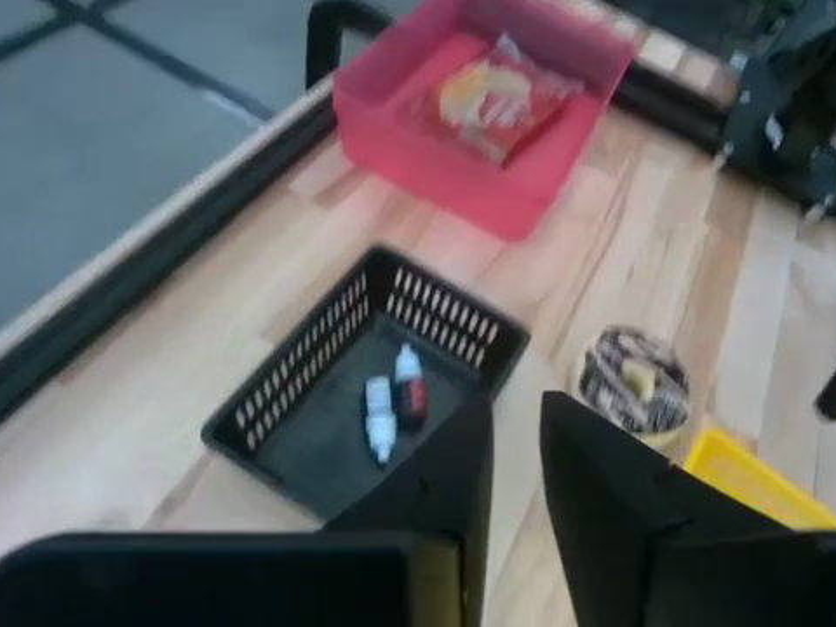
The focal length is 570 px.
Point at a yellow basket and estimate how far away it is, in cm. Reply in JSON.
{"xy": [723, 464], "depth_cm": 32.4}
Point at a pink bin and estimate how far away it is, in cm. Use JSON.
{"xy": [504, 197], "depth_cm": 41.4}
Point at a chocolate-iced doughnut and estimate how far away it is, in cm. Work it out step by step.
Position in the image: (627, 375)
Endpoints: (584, 350), (688, 412)
Size in pixels = √((688 − 584)² + (412 − 350)²) = 121 px
True size ≈ 7.9 cm
Depth = focal length × true size / size in pixels = 570 × 7.9 / 121 = 37.2 cm
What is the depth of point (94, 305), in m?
0.329
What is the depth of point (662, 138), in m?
0.578
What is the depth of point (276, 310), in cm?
37.1
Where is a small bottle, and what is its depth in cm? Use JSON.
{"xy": [410, 385], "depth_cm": 34.4}
